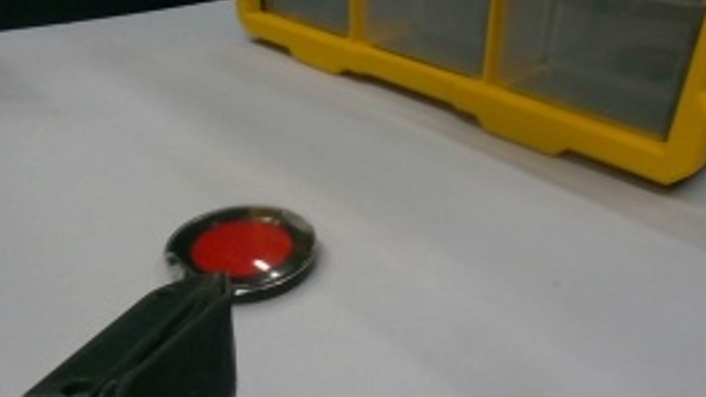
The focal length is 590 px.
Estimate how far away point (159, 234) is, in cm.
26.2
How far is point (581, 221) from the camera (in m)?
0.28
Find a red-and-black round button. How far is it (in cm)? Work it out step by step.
Position in the image: (248, 242)
Endpoints: (167, 254), (315, 254)
Size in the image = 315 - 167 = 148 px
True size ~ 6.0 cm
Depth = focal length * true size / size in the image = 590 * 6.0 / 148 = 23.9 cm
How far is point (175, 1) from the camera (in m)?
0.64
